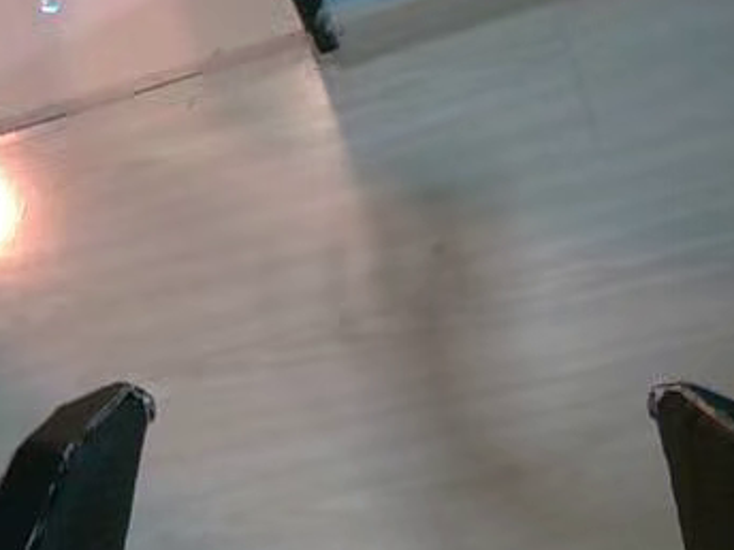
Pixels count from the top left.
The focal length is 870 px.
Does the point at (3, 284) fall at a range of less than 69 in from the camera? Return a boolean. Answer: True
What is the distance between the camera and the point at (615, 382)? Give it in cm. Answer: 75.8 cm.
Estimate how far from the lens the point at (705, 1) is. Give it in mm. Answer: 845 mm.
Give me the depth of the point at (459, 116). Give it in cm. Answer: 84.5 cm.
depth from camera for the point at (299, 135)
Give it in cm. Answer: 86.4 cm.
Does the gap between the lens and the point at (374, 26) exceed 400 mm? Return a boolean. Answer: True
